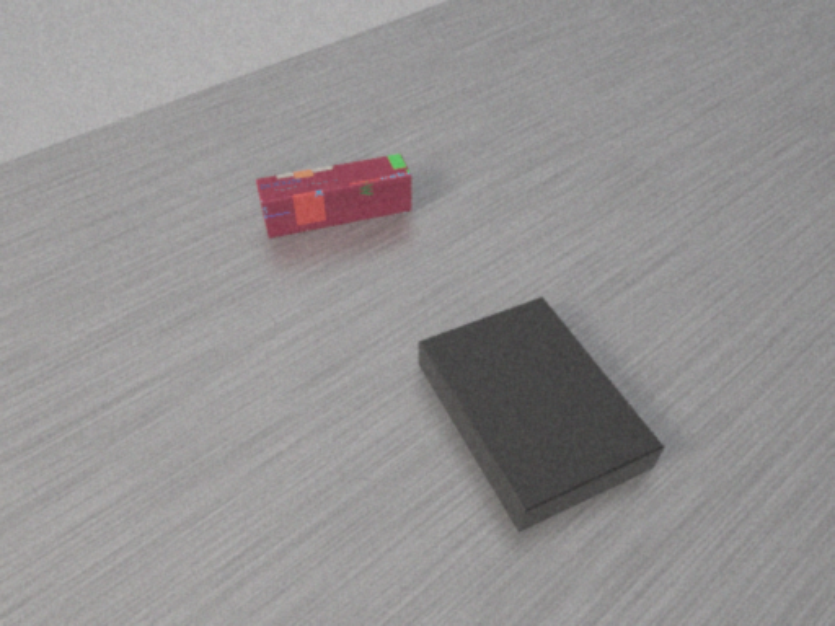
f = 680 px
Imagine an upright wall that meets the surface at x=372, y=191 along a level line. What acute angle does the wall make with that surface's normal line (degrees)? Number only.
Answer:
89
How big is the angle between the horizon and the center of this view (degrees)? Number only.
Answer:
48
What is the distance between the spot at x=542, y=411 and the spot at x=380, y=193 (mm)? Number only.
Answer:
141
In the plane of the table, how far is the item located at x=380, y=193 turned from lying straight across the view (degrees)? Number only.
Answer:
18
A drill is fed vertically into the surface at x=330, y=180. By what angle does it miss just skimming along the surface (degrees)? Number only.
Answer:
89
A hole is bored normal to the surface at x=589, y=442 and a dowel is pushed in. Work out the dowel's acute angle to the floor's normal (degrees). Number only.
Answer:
0
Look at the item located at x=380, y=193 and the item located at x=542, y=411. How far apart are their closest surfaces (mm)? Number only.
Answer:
89
